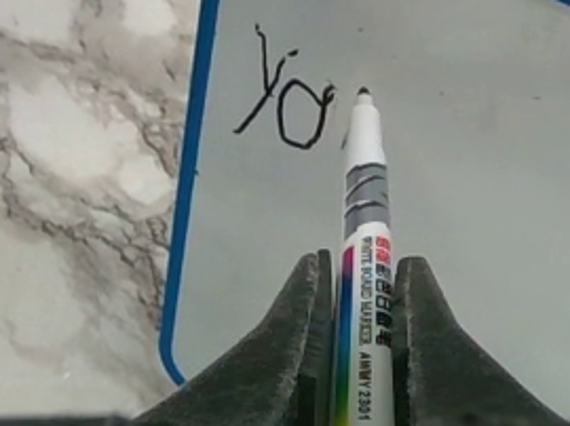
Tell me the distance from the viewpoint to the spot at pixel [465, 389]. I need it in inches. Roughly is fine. 3in
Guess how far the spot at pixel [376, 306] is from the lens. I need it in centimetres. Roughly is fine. 13cm
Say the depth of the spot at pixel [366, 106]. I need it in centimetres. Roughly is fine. 20cm
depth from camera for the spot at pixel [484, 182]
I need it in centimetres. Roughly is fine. 22cm
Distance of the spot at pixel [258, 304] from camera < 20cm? no
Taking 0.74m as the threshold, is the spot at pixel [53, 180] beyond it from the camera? no
